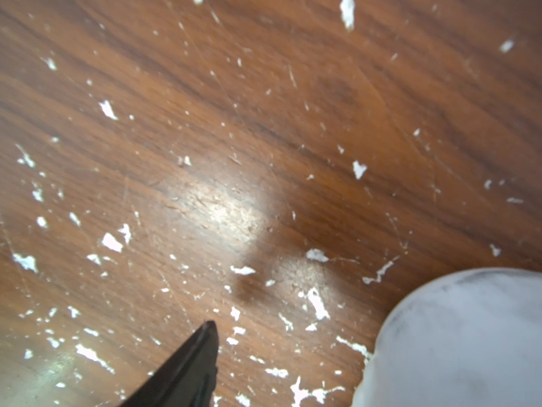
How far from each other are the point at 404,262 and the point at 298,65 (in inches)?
3.02

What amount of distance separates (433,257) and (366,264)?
0.96 inches

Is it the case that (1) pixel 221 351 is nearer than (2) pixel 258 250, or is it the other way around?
(2) pixel 258 250

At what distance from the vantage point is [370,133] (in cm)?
7.4

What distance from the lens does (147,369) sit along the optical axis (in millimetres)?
143

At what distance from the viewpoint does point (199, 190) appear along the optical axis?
9.6cm

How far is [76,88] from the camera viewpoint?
9.5cm

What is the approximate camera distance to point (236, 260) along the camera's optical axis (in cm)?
10.2

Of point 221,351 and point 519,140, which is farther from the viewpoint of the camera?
point 221,351

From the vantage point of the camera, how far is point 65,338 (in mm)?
152

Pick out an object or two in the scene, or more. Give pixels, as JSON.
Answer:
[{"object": "box wall", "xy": [488, 335]}]

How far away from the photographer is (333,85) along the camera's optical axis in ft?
0.236

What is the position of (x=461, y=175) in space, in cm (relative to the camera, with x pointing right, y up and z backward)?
(6.3, 0.9, -7.0)

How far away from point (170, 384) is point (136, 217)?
0.211 feet

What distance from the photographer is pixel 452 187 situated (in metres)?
0.072

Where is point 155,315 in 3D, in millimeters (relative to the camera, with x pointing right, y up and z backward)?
(-60, -55, -126)

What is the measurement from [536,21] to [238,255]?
11.7cm

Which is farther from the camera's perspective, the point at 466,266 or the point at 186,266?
the point at 186,266
